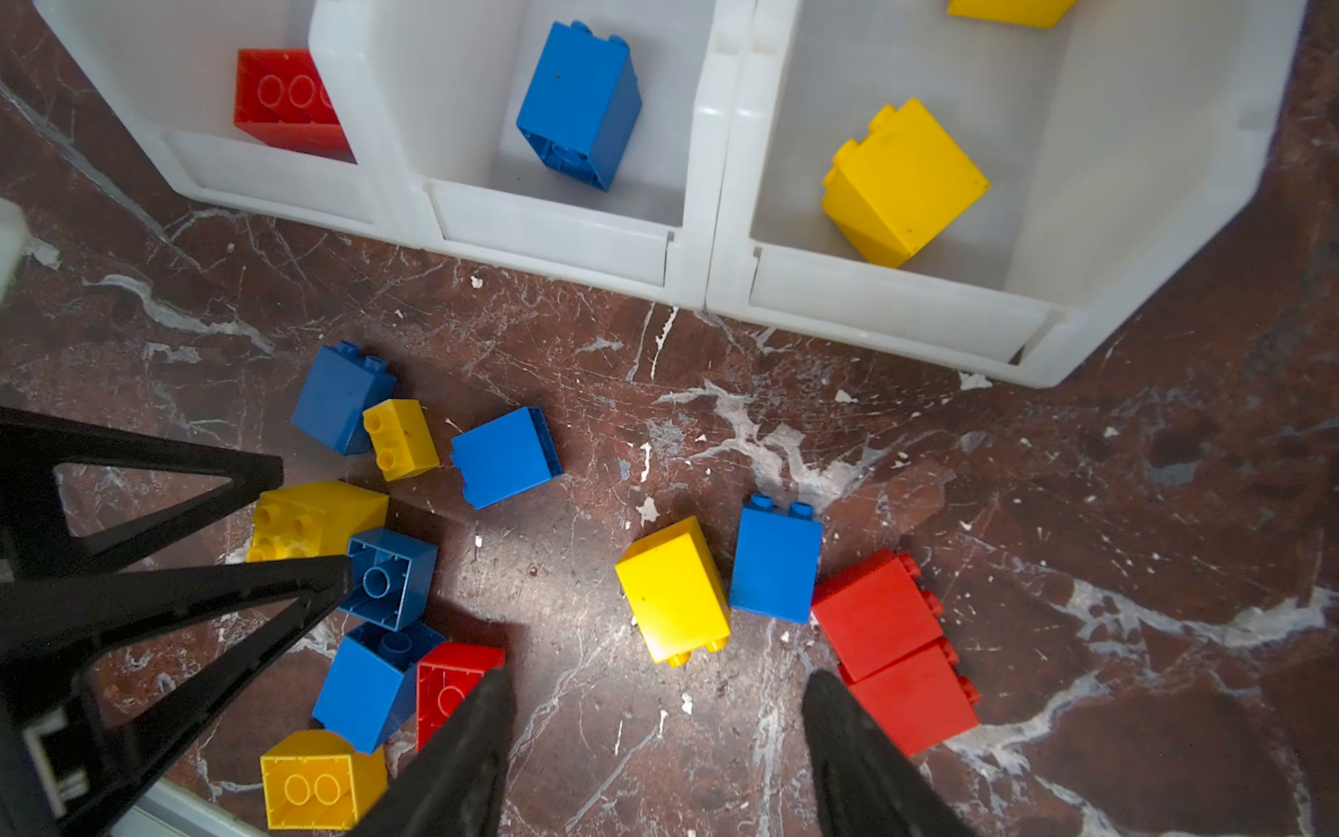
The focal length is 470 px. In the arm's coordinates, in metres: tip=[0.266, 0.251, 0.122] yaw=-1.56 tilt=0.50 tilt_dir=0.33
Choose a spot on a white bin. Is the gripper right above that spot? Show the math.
White bin: pixel (1113, 117)
Where the gripper would land: (695, 567)
Offset right in the picture ≈ 0.126 m
Offset up in the picture ≈ 0.137 m
Picture right, in the arm's axes = (cos(yaw), sin(yaw)) = (cos(-1.56), sin(-1.56)) = (0.011, -1.000)
Picture up, in the arm's axes = (-sin(yaw), cos(yaw)) = (1.000, 0.011)
Move = offset right × picture right + offset up × picture up = 0.126 × (0.011, -1.000) + 0.137 × (1.000, 0.011) = (0.138, -0.124) m
Target = tip + move = (0.266, 0.251) + (0.138, -0.124) = (0.404, 0.127) m
Length of the move = √(0.138² + (-0.124)²) = 0.186 m
Lined up (within 0.02 m)? 0.186 ≥ 0.02, so no
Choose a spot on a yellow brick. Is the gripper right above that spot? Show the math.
Yellow brick: pixel (667, 568)
Where the gripper would land: (695, 567)
Offset right in the picture ≈ -0.010 m
Offset up in the picture ≈ -0.001 m
Picture right, in the arm's axes = (cos(yaw), sin(yaw)) = (cos(-1.56), sin(-1.56)) = (0.011, -1.000)
Picture up, in the arm's axes = (-sin(yaw), cos(yaw)) = (1.000, 0.011)
Move = offset right × picture right + offset up × picture up = -0.010 × (0.011, -1.000) + (-0.001) × (1.000, 0.011) = (-0.001, 0.010) m
Target = tip + move = (0.266, 0.251) + (-0.001, 0.010) = (0.265, 0.261) m
Length of the move = √((-0.001)² + 0.010²) = 0.010 m
Lined up (within 0.02 m)? 0.010 < 0.02, so yes
